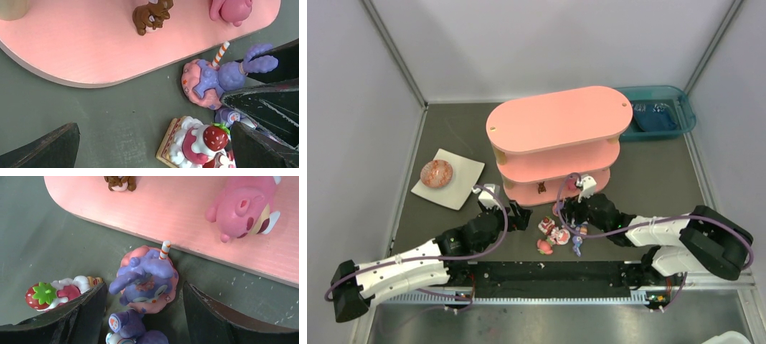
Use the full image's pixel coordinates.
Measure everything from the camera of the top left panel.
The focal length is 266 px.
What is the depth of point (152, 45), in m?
0.259
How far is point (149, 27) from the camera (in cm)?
24.9
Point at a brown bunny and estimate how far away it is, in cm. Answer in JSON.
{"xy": [154, 7], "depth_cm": 23.0}
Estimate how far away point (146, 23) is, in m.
0.245
